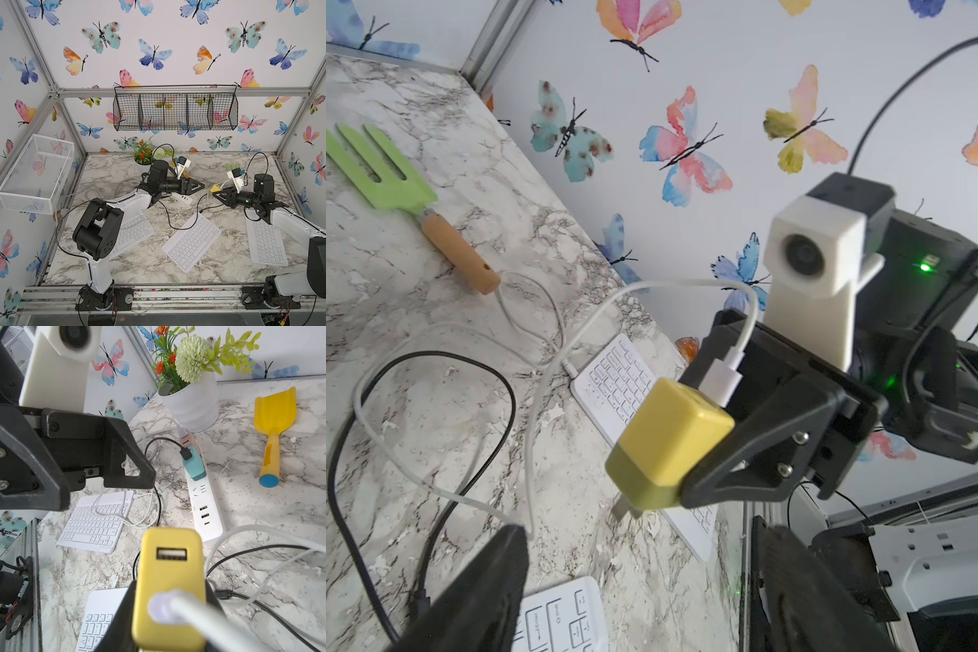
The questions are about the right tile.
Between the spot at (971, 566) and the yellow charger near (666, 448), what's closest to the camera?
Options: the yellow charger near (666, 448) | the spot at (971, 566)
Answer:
the yellow charger near (666, 448)
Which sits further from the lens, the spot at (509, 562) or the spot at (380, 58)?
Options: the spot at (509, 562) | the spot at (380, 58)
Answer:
the spot at (380, 58)
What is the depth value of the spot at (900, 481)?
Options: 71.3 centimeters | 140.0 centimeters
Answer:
71.3 centimeters
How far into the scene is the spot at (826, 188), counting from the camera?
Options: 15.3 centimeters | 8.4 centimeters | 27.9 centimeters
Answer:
15.3 centimeters
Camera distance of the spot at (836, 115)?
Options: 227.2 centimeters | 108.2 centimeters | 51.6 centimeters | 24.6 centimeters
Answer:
51.6 centimeters
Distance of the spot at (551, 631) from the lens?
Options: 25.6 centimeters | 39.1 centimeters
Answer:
25.6 centimeters
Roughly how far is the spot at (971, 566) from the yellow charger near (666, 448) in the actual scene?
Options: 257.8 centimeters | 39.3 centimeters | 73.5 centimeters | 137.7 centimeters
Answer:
39.3 centimeters
